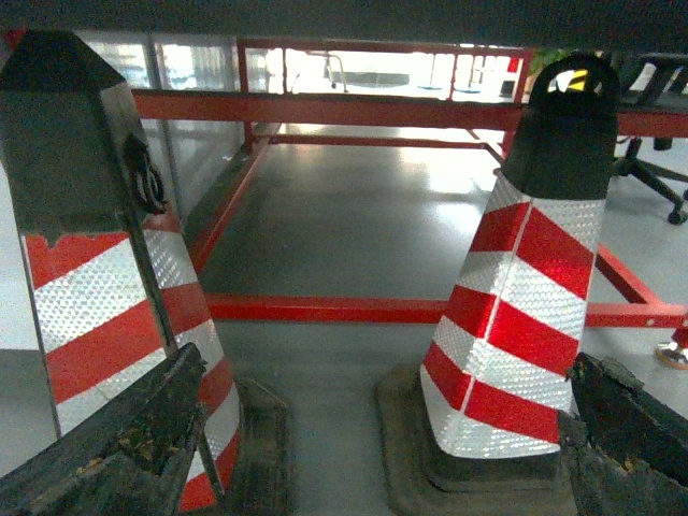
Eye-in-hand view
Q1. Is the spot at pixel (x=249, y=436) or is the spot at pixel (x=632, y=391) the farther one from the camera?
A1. the spot at pixel (x=249, y=436)

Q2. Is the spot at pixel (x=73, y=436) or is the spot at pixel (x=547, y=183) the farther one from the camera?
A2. the spot at pixel (x=547, y=183)

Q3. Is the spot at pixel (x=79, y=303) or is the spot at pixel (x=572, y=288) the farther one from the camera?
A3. the spot at pixel (x=572, y=288)

